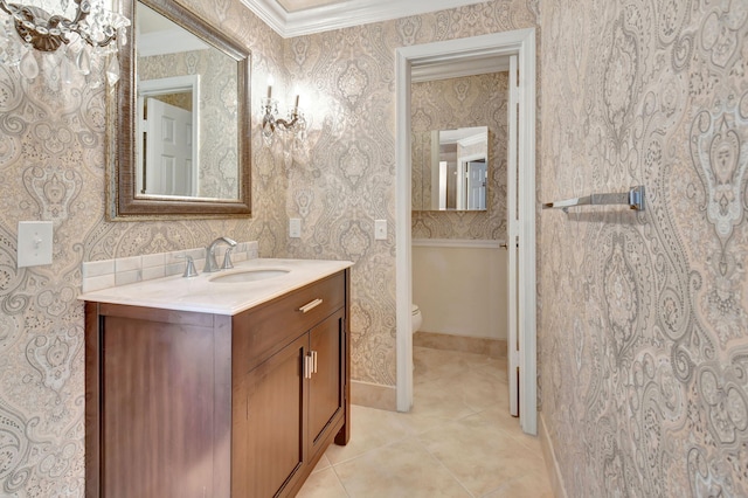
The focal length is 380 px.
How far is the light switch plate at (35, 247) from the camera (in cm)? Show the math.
Edges: (35, 220), (35, 266)
Actual size ≈ 13.0 cm
Size in pixels = 266 - 220 = 46 px
Depth = focal length * actual size / size in pixels = 380 * 13.0 / 46 = 107.4 cm
